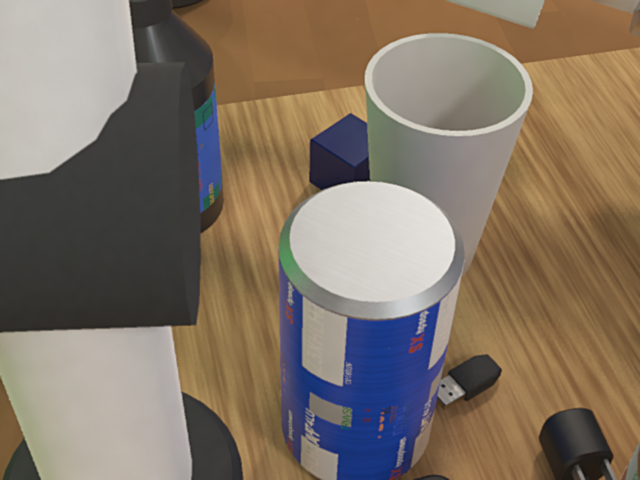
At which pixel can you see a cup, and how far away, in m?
(447, 101), 0.457 m

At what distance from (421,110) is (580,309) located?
0.127 metres

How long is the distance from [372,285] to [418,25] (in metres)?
0.363

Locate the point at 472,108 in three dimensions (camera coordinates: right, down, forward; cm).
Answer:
(7.4, -6.4, 45.3)

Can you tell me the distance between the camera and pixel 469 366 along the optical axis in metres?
0.430

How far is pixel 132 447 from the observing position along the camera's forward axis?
299 millimetres

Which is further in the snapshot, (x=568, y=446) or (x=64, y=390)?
(x=568, y=446)

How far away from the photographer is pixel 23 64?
200 mm

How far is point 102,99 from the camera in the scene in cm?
21.7

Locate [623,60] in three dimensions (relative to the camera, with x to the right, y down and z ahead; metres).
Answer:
(0.199, -0.118, 0.612)

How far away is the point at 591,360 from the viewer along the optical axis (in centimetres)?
44.5

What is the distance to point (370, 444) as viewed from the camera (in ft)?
1.203

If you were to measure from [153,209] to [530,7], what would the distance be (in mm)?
284

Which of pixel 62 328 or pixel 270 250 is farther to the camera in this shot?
pixel 270 250

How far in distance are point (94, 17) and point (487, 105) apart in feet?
0.894

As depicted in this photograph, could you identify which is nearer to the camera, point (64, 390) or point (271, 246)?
point (64, 390)

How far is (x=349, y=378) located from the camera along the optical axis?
335mm

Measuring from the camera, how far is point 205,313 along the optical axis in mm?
459
